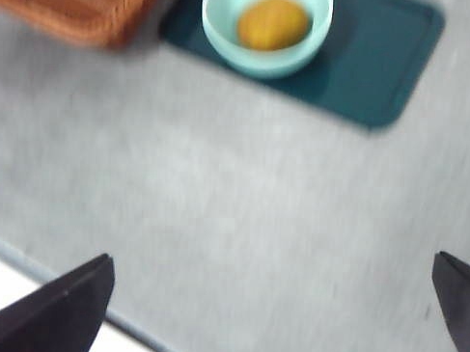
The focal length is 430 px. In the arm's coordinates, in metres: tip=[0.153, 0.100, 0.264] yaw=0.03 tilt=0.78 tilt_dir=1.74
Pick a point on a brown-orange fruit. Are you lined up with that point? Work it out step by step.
Brown-orange fruit: at (272, 21)
Going straight down, the gripper lands at: (313, 320)
Gap right in the image ≈ -0.028 m
Gap up in the image ≈ 0.253 m
Image right, in the arm's axes = (cos(yaw), sin(yaw)) = (cos(0.03), sin(0.03)) = (1.000, 0.030)
Image up, in the arm's axes = (-sin(yaw), cos(yaw)) = (-0.030, 1.000)
Move = gap right × image right + gap up × image up = -0.028 × (1.000, 0.030) + 0.253 × (-0.030, 1.000) = (-0.036, 0.252) m
Goal = tip + move = (0.153, 0.100) + (-0.036, 0.252) = (0.117, 0.352) m
Distance to move = √((-0.036)² + 0.252²) = 0.255 m
Lined up (within 0.02 m)? 0.255 ≥ 0.02, so no
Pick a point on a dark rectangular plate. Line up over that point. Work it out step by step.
Dark rectangular plate: at (391, 48)
Going straight down, the gripper lands at: (313, 320)
Gap right in the image ≈ 0.084 m
Gap up in the image ≈ 0.257 m
Image right, in the arm's axes = (cos(yaw), sin(yaw)) = (cos(0.03), sin(0.03)) = (1.000, 0.030)
Image up, in the arm's axes = (-sin(yaw), cos(yaw)) = (-0.030, 1.000)
Move = gap right × image right + gap up × image up = 0.084 × (1.000, 0.030) + 0.257 × (-0.030, 1.000) = (0.076, 0.260) m
Goal = tip + move = (0.153, 0.100) + (0.076, 0.260) = (0.229, 0.360) m
Distance to move = √(0.076² + 0.260²) = 0.271 m
Lined up already (within 0.02 m)? 0.271 ≥ 0.02, so no
